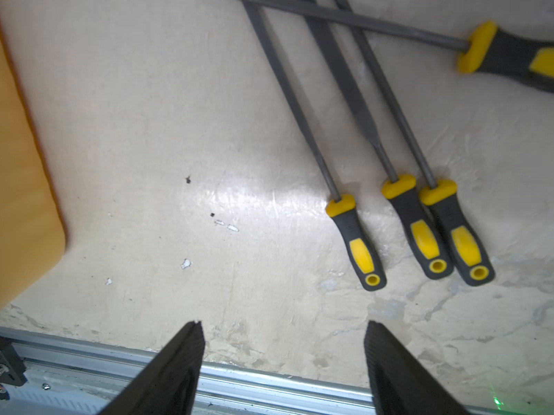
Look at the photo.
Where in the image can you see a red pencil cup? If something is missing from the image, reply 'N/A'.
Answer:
N/A
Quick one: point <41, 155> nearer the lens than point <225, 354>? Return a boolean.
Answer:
true
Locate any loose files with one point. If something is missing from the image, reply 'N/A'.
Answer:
<350, 230>
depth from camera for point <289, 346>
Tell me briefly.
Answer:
19.7cm, roughly.
